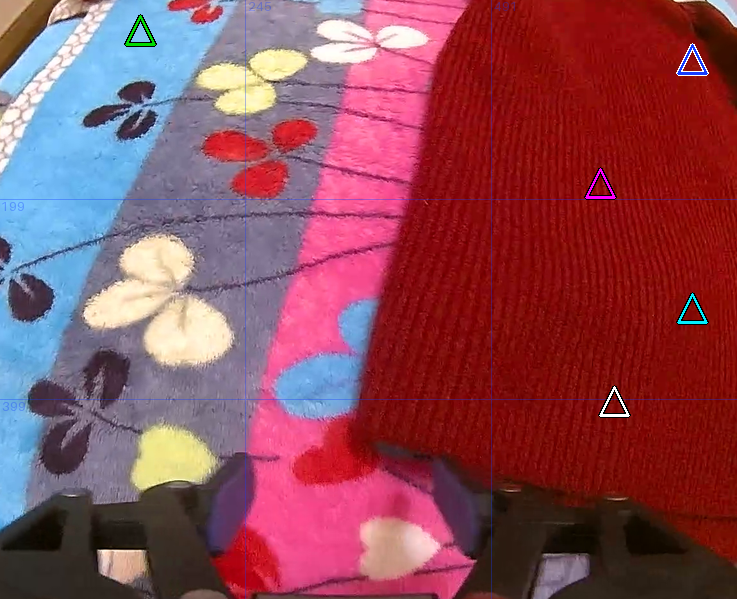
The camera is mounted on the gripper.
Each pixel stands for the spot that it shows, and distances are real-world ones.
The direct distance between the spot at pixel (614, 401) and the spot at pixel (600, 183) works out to 13.1 cm.
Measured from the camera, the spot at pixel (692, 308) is 22.7 cm away.
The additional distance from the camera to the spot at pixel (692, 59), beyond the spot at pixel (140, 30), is 6.5 cm.
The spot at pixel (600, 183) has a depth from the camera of 25.5 cm.
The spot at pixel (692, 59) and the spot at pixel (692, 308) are 31.6 cm apart.
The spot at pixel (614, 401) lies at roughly 19.9 cm from the camera.
